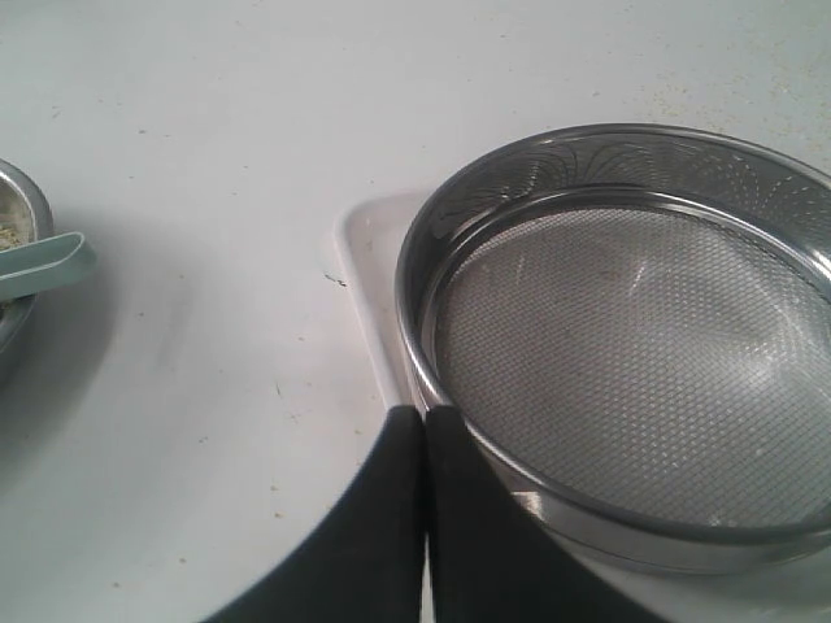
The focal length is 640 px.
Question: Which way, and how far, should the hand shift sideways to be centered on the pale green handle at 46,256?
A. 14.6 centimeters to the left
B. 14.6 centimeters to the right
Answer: A

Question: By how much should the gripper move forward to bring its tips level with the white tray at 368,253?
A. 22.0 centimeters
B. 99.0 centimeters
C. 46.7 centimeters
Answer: A

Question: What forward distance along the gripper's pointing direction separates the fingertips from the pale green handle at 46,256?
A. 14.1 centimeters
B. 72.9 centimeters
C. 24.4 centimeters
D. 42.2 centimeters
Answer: A

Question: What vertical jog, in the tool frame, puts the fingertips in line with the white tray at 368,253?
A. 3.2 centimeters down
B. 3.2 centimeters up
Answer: A

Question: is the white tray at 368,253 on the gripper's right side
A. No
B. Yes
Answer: A

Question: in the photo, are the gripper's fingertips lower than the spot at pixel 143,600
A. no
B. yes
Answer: A

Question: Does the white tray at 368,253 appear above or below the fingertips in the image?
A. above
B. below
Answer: A

